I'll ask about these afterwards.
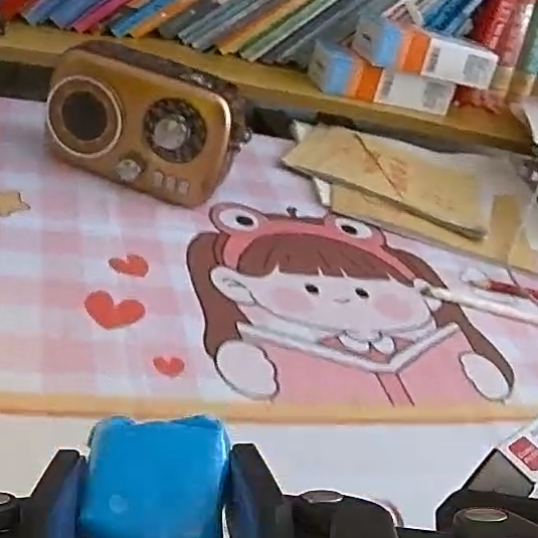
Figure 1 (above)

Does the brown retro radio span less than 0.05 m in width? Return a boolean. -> False
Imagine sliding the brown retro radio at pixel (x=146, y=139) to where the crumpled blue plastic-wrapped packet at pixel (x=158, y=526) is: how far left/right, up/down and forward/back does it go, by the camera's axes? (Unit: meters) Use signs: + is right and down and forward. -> [+0.011, +0.143, -0.387]
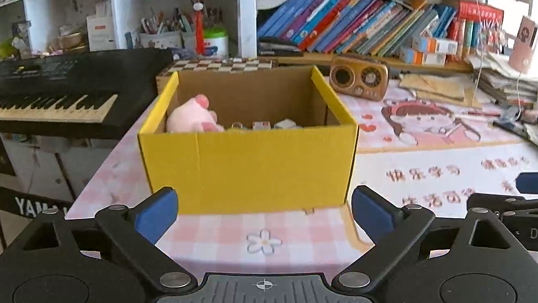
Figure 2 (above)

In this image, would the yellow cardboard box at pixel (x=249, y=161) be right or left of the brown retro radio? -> left
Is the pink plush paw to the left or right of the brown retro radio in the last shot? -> left
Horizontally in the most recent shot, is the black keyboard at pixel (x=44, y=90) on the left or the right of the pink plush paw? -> left
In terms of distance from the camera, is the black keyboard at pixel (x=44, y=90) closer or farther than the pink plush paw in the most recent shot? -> farther
